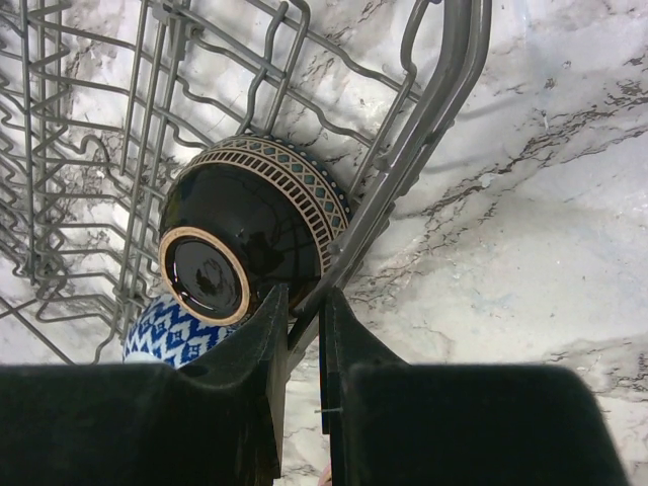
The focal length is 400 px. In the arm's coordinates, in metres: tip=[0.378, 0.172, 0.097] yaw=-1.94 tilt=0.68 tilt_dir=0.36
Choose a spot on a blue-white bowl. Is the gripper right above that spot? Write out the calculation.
Blue-white bowl: at (167, 334)
Where the gripper would land: (387, 232)
Error right in the image ≈ -0.126 m
Error up in the image ≈ -0.072 m
Image right, in the arm's axes = (cos(yaw), sin(yaw)) = (cos(-1.94), sin(-1.94)) = (-0.361, -0.933)
Image up, in the arm's axes = (-sin(yaw), cos(yaw)) = (0.933, -0.361)
Move = error right × image right + error up × image up = -0.126 × (-0.361, -0.933) + (-0.072) × (0.933, -0.361) = (-0.022, 0.144) m
New position = tip + move = (0.378, 0.172) + (-0.022, 0.144) = (0.356, 0.316) m
Distance to move = √((-0.022)² + 0.144²) = 0.146 m
Lined up (within 0.02 m)? 0.146 ≥ 0.02, so no
